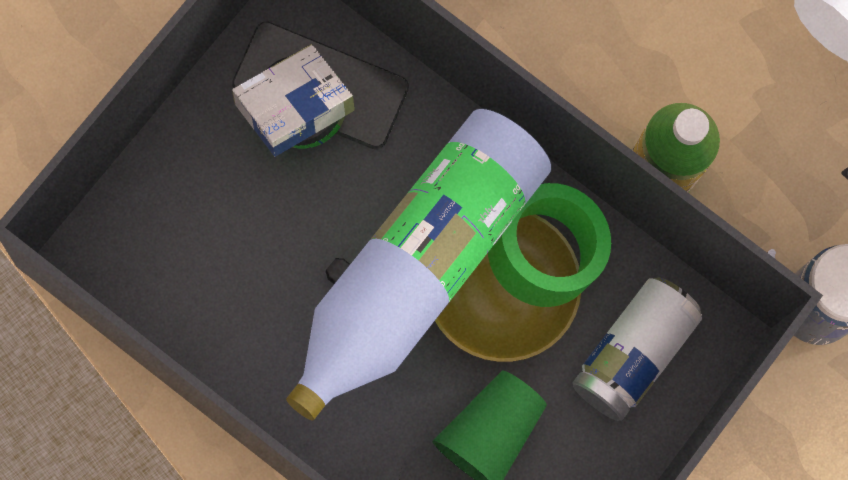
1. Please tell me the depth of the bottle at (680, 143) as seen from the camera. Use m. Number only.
1.99
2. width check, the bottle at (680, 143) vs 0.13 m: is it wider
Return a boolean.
False
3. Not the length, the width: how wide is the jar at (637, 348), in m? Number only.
0.06
